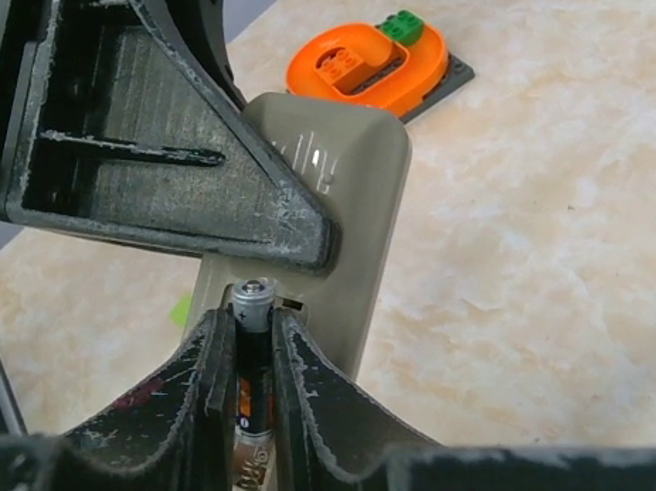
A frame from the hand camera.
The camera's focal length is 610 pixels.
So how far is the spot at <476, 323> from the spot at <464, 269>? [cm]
about 4.1 cm
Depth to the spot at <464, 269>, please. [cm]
about 41.6 cm
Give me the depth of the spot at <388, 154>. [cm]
about 16.0 cm
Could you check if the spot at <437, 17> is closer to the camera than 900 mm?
yep
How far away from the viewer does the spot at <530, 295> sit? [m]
about 0.389 m
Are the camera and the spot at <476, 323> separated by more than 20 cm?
yep
